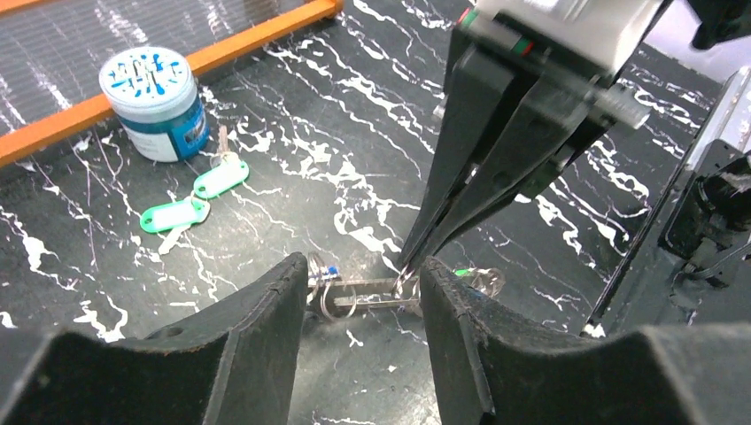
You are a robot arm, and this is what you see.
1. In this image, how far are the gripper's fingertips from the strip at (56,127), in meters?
0.305
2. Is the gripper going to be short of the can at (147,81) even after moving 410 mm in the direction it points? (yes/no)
No
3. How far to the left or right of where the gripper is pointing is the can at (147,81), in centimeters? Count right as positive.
-16.3
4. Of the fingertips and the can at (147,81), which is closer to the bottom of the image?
The fingertips
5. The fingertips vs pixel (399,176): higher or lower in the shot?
Lower
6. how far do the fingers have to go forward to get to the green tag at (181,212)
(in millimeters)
116
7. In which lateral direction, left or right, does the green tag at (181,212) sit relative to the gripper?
left
